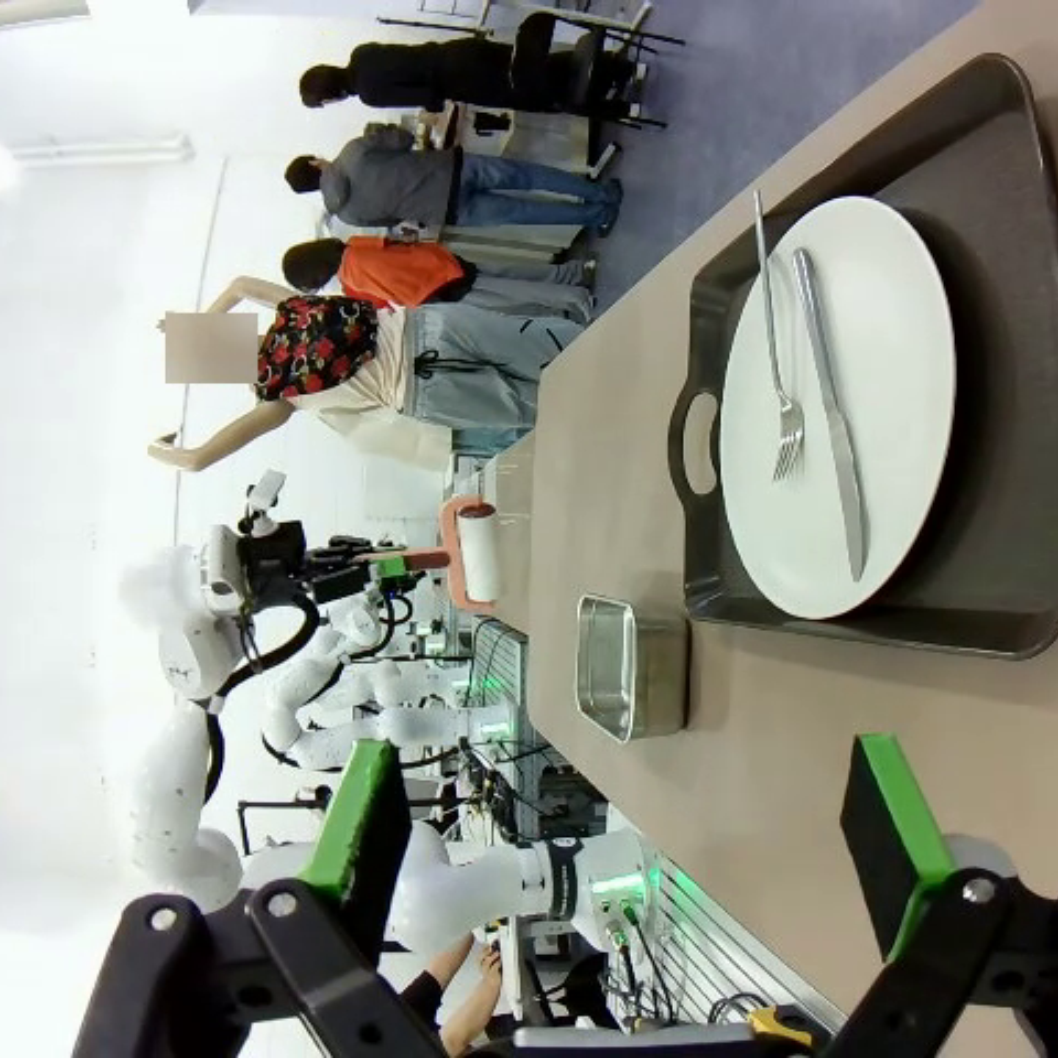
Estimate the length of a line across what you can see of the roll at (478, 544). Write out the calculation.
Real span ≈ 10.4 cm
Edges: (476, 508), (482, 600)
Span in the image = √((482 − 476)² + (600 − 508)²) = 92 px
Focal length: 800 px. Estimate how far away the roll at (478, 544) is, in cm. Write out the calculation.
Depth = focal length × real span / span in the image = 800 × 10.4 / 92 = 90.4 cm
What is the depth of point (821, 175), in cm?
45.7
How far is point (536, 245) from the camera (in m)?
4.48
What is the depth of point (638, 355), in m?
0.86
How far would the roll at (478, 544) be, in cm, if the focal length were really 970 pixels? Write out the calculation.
Depth = focal length × real span / span in the image = 970 × 10.4 / 92 = 109.7 cm
